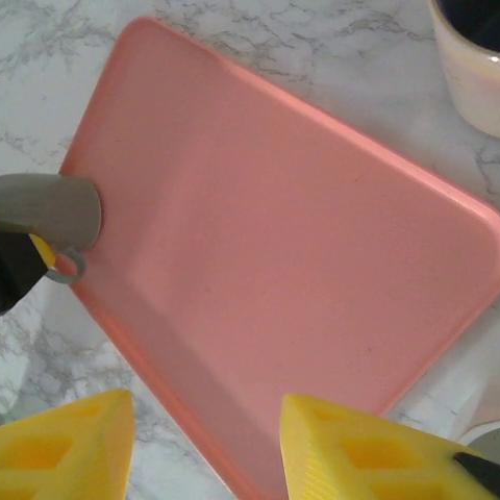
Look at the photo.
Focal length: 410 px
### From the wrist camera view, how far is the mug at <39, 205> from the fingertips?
About 325 millimeters.

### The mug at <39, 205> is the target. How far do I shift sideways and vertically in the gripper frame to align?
Left: 154 millimeters, then down: 43 millimeters.

